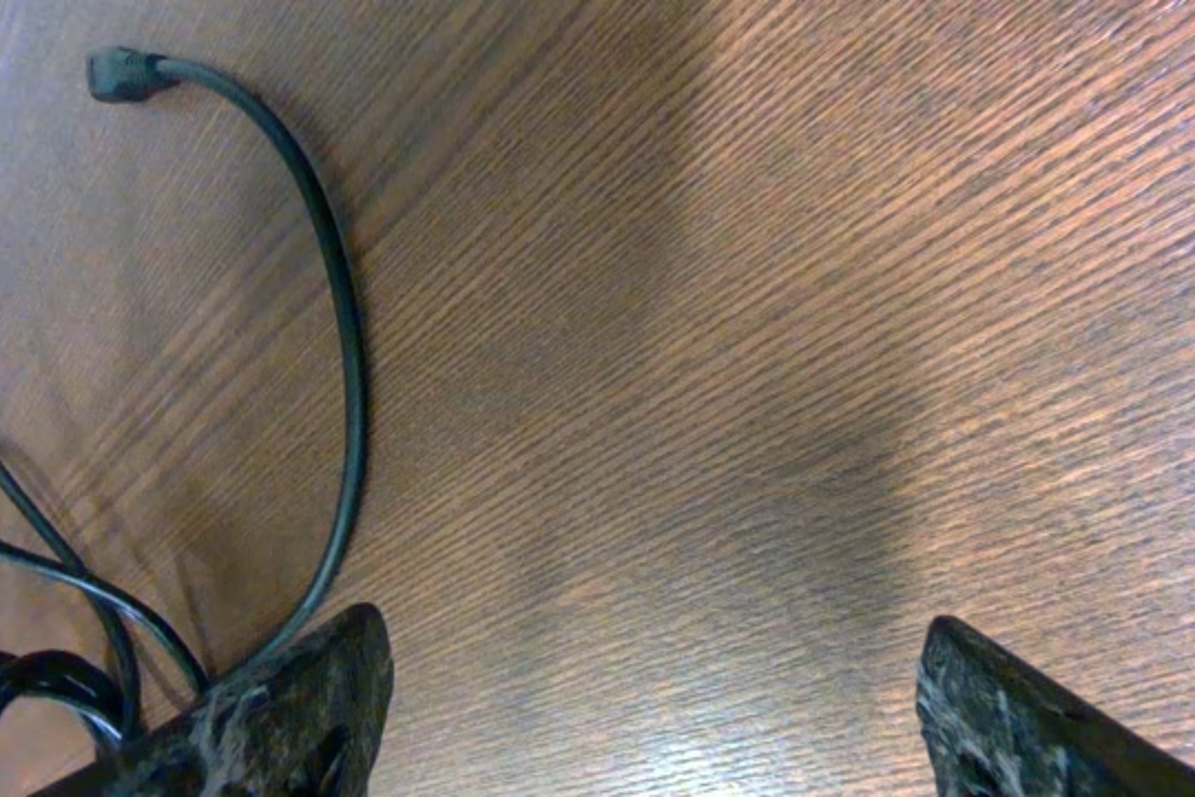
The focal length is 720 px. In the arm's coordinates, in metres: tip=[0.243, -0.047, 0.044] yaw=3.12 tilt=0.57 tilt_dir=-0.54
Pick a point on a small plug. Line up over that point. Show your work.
Small plug: pixel (122, 78)
Spot straight below the gripper: (796, 532)
Gap right in the image ≈ -0.225 m
Gap up in the image ≈ 0.113 m
Image right, in the arm's axes = (cos(yaw), sin(yaw)) = (cos(3.12), sin(3.12)) = (-1.000, 0.022)
Image up, in the arm's axes = (-sin(yaw), cos(yaw)) = (-0.022, -1.000)
Move = gap right × image right + gap up × image up = -0.225 × (-1.000, 0.022) + 0.113 × (-0.022, -1.000) = (0.223, -0.118) m
Goal = tip + move = (0.243, -0.047) + (0.223, -0.118) = (0.466, -0.165) m
Length of the move = √(0.223² + (-0.118)²) = 0.252 m
Lined up before moving (within 0.02 m)? 0.252 ≥ 0.02, so no
